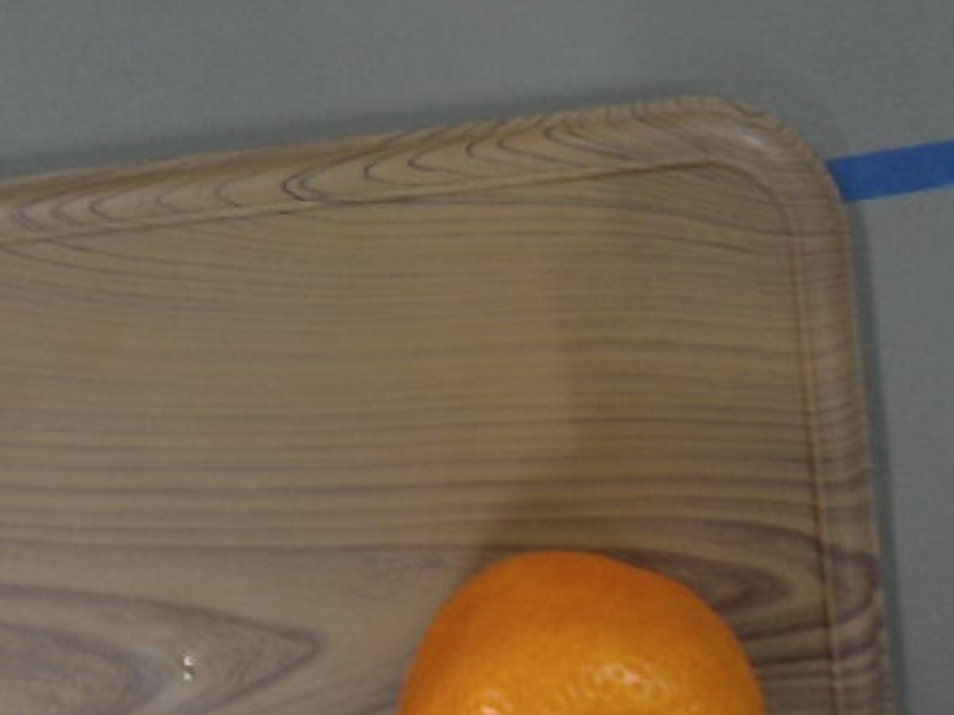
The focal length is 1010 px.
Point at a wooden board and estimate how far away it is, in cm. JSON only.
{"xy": [157, 445], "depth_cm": 21.8}
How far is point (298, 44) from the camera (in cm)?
22.3
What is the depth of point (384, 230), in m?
0.21
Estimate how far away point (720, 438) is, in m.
0.21
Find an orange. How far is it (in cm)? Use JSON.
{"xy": [571, 672], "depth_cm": 17.2}
